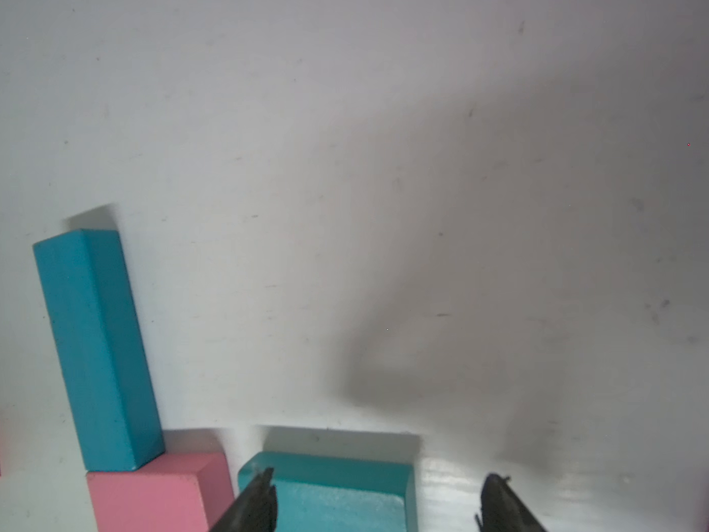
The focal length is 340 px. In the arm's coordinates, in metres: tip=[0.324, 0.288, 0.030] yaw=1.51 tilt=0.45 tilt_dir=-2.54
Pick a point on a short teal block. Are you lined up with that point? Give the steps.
Short teal block: at (349, 521)
Going straight down, the gripper lands at: (401, 451)
Error right in the image ~ -0.014 m
Error up in the image ~ -0.017 m
Image right, in the arm's axes = (cos(yaw), sin(yaw)) = (cos(1.51), sin(1.51)) = (0.061, 0.998)
Image up, in the arm's axes = (-sin(yaw), cos(yaw)) = (-0.998, 0.061)
Move = error right * image right + error up * image up = -0.014 * (0.061, 0.998) + (-0.017) * (-0.998, 0.061) = (0.016, -0.015) m
Goal = tip + move = (0.324, 0.288) + (0.016, -0.015) = (0.340, 0.273) m
Length of the move = sqrt(0.016**2 + (-0.015)**2) = 0.022 m
Lined up (within 0.02 m)? 0.022 >= 0.02, so no
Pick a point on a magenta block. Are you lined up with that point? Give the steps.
Magenta block: at (156, 504)
Going straight down, the gripper lands at: (401, 451)
Error right in the image ~ -0.092 m
Error up in the image ~ -0.027 m
Image right, in the arm's axes = (cos(yaw), sin(yaw)) = (cos(1.51), sin(1.51)) = (0.061, 0.998)
Image up, in the arm's axes = (-sin(yaw), cos(yaw)) = (-0.998, 0.061)
Move = error right * image right + error up * image up = -0.092 * (0.061, 0.998) + (-0.027) * (-0.998, 0.061) = (0.021, -0.093) m
Goal = tip + move = (0.324, 0.288) + (0.021, -0.093) = (0.345, 0.195) m
Length of the move = sqrt(0.021**2 + (-0.093)**2) = 0.095 m
Lined up (within 0.02 m)? 0.095 >= 0.02, so no
